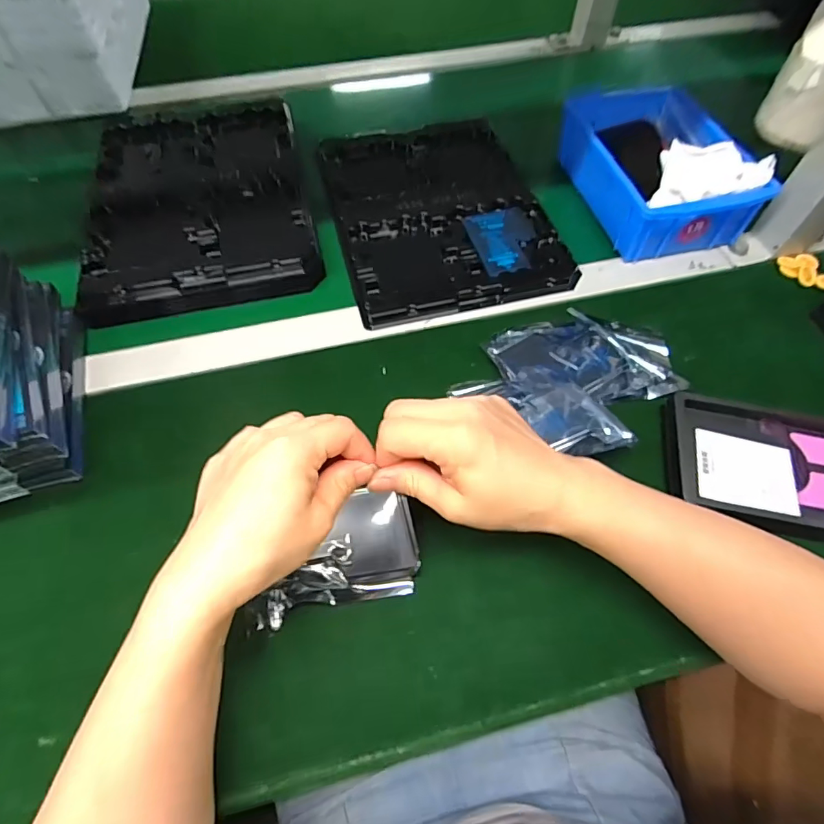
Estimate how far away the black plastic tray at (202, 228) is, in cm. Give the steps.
Edge pixels: (77, 286), (319, 243)
Actual size: about 25.8 cm
Apparent size = sqrt((319 - 77)^2 + (286 - 243)^2) = 246 px
Focal length: about 480 px
Depth = focal length * actual size / apparent size = 480 * 25.8 / 246 = 50.3 cm
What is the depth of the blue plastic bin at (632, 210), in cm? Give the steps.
Edge pixels: (569, 179), (778, 181)
Actual size: about 21.9 cm
Apparent size = sqrt((778 - 569)^2 + (181 - 179)^2) = 209 px
Depth = focal length * actual size / apparent size = 480 * 21.9 / 209 = 50.3 cm
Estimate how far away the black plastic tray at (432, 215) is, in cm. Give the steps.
Edge pixels: (352, 294), (568, 247)
Actual size: about 23.7 cm
Apparent size = sqrt((568 - 352)^2 + (294 - 247)^2) = 221 px
Depth = focal length * actual size / apparent size = 480 * 23.7 / 221 = 51.5 cm
